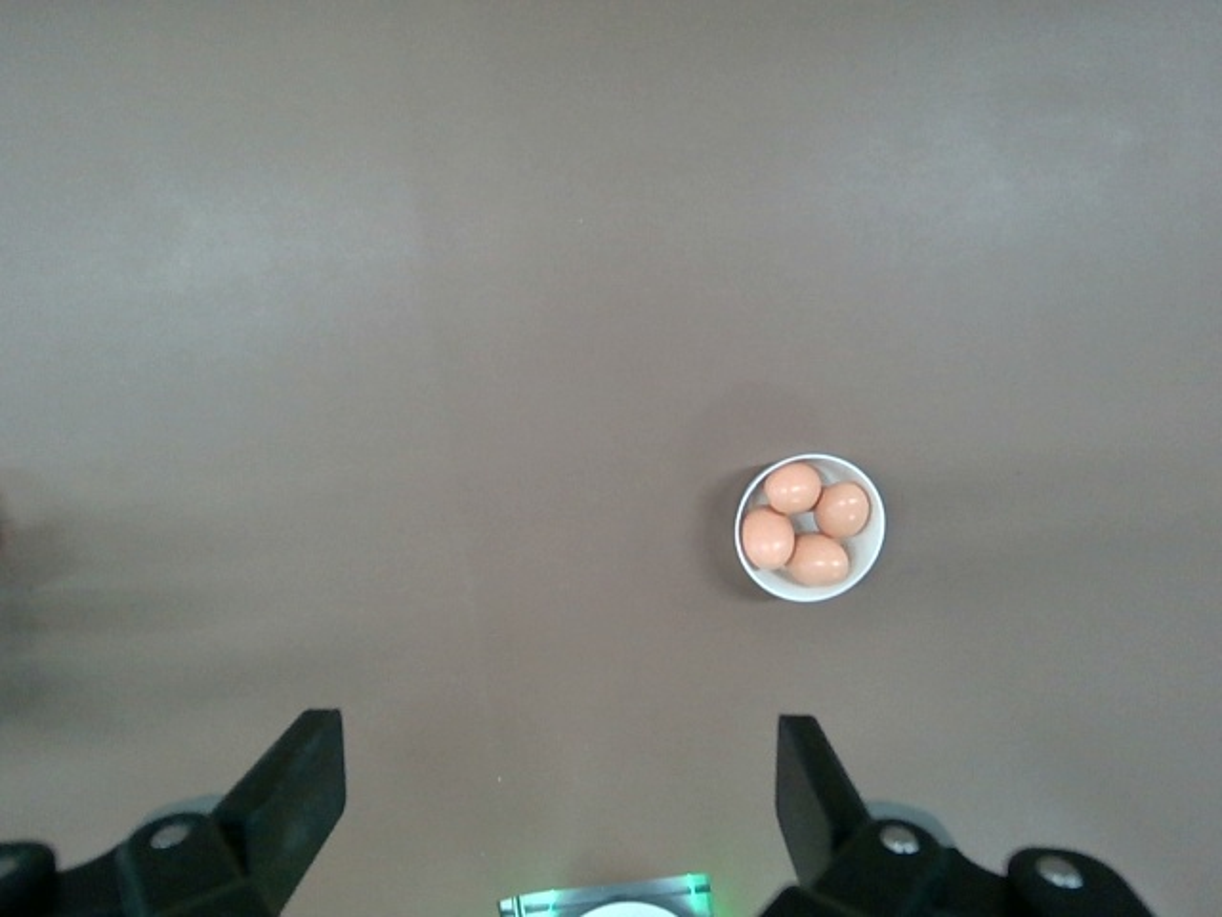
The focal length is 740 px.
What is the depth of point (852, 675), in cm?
64.4
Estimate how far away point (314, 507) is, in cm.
60.6
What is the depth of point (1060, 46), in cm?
56.3
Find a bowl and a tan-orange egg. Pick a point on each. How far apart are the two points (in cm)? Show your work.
Bowl: at (863, 549), depth ≈ 58.3 cm
Tan-orange egg: at (821, 558), depth ≈ 56.9 cm
Offset across the image ≈ 3.8 cm
Depth offset = 58.3 − 56.9 = 1.4 cm
Total distance = √(offset across the image² + depth offset²) = √(3.8² + 1.4²) = 4.0 cm
